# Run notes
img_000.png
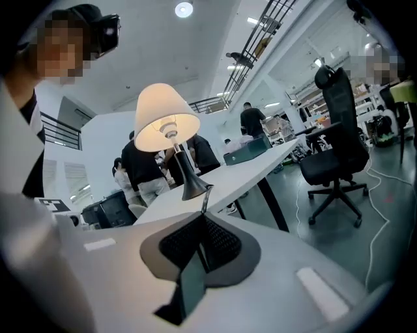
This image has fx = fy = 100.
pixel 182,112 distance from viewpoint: 0.21 metres.
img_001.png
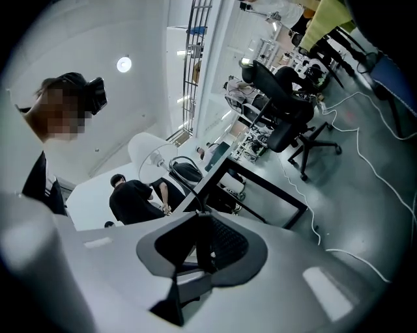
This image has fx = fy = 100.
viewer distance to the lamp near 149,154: 0.32 metres.
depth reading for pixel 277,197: 0.96 metres.
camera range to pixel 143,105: 4.17 metres.
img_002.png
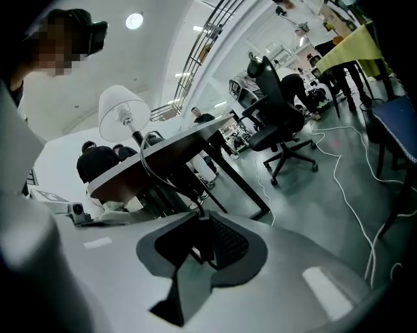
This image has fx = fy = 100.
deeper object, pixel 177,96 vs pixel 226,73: Pixel 177,96.
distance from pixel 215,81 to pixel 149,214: 3.41 metres.
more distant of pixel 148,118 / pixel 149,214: Pixel 149,214.
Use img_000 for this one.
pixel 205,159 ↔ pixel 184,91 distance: 6.12 metres.
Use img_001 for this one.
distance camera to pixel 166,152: 0.44 metres.
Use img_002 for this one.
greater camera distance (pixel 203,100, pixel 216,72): Pixel 203,100.
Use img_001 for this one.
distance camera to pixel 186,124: 5.00 metres.
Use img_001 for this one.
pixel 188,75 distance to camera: 2.84 metres.
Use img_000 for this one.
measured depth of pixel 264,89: 2.69 metres.
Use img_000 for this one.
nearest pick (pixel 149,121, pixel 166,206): Pixel 149,121.
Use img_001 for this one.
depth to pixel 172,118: 5.83 metres.
